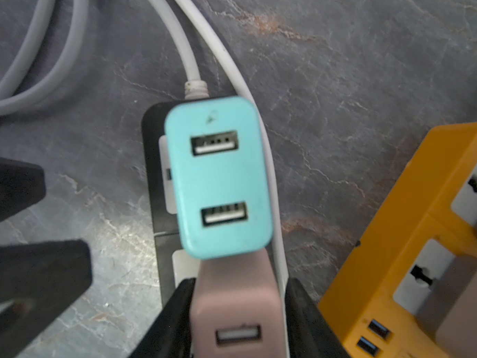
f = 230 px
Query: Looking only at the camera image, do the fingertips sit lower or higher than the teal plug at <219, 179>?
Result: The fingertips are lower in the camera image.
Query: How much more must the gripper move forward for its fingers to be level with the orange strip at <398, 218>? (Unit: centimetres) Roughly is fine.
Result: Around 4 centimetres to go.
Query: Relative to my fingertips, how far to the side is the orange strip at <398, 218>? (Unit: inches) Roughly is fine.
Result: Probably 3 inches to the right.
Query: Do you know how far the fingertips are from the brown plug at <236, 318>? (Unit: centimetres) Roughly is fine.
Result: My estimate: 3 centimetres.
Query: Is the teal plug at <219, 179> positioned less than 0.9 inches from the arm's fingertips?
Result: No.
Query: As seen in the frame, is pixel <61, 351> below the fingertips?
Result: Yes.
